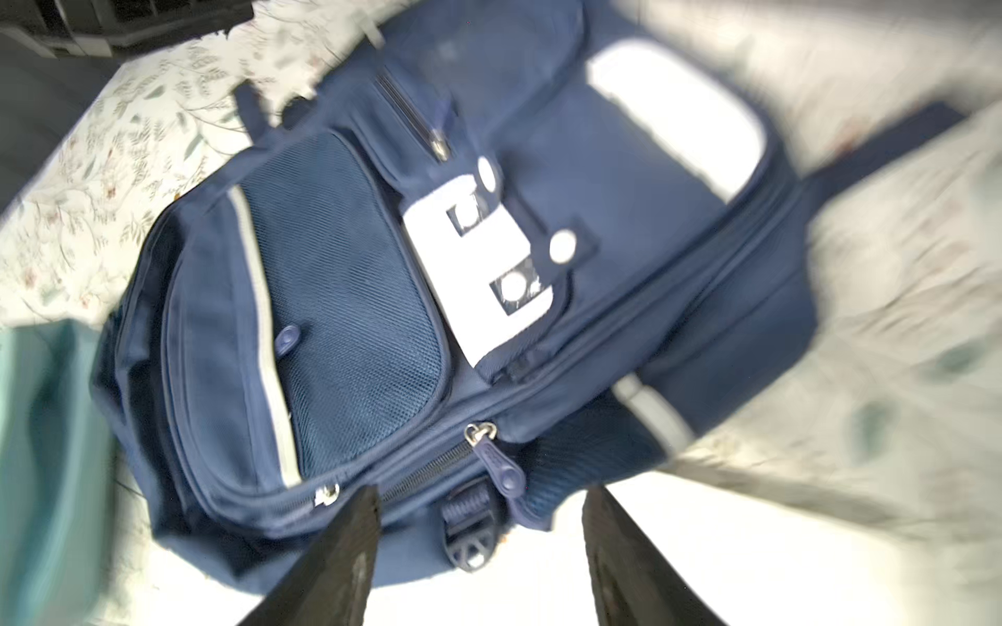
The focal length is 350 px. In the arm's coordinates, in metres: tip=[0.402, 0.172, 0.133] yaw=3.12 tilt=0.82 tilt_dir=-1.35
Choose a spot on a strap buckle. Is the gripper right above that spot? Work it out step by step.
Strap buckle: at (469, 536)
Going straight down, the gripper lands at: (520, 474)
Gap right in the image ≈ -0.023 m
Gap up in the image ≈ -0.025 m
Image right, in the arm's axes = (cos(yaw), sin(yaw)) = (cos(3.12), sin(3.12)) = (-1.000, 0.022)
Image up, in the arm's axes = (-sin(yaw), cos(yaw)) = (-0.022, -1.000)
Move = gap right * image right + gap up * image up = -0.023 * (-1.000, 0.022) + (-0.025) * (-0.022, -1.000) = (0.024, 0.024) m
New position = tip + move = (0.402, 0.172) + (0.024, 0.024) = (0.426, 0.196) m
Length of the move = sqrt(0.024^2 + 0.024^2) = 0.034 m
Lined up (within 0.02 m)? 0.034 >= 0.02, so no
